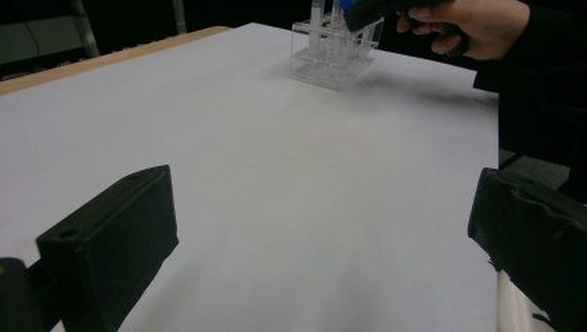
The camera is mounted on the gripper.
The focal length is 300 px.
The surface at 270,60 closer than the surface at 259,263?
No.
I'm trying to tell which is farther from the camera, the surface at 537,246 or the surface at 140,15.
The surface at 140,15.
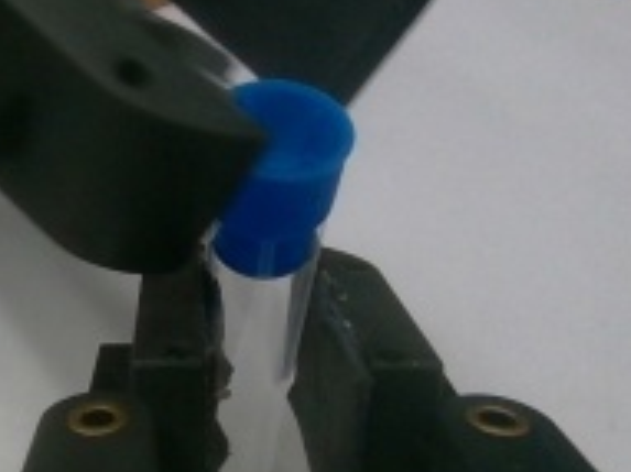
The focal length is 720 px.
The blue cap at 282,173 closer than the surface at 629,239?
Yes.
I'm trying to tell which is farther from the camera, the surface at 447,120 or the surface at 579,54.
The surface at 579,54.
